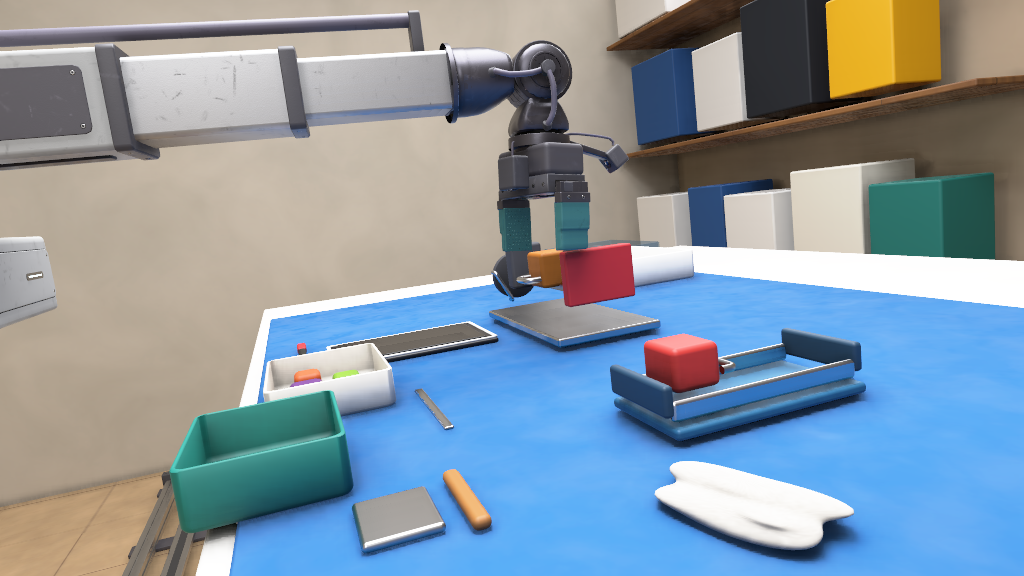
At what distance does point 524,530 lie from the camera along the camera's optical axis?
335mm

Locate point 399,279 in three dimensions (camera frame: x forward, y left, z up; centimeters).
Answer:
(279.2, 48.8, 3.7)

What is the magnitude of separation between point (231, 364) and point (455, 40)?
5.417 feet

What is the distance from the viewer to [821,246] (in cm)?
204.3

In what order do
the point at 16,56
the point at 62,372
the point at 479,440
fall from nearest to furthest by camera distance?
the point at 479,440, the point at 16,56, the point at 62,372

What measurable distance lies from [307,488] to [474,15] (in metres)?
2.74

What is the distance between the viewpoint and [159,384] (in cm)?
251.7

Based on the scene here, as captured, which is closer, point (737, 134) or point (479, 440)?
point (479, 440)

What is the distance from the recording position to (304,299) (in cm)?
266.9

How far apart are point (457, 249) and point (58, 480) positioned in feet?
5.84

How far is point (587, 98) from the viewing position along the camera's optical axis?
3.01 meters

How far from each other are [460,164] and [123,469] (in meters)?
1.82

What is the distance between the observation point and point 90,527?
211.3cm

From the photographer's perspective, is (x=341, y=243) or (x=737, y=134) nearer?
(x=737, y=134)

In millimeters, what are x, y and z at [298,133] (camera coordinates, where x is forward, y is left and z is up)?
(663, 220, 159)

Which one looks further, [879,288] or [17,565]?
[17,565]

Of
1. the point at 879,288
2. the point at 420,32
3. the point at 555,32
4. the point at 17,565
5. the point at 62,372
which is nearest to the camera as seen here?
the point at 420,32

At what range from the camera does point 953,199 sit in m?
1.65

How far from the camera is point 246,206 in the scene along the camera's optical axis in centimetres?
256.4

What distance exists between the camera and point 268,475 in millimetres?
383

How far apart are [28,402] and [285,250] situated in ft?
3.50

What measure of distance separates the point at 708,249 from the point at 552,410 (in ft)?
3.93

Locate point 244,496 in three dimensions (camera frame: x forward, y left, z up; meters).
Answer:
(0.380, 0.158, -0.123)
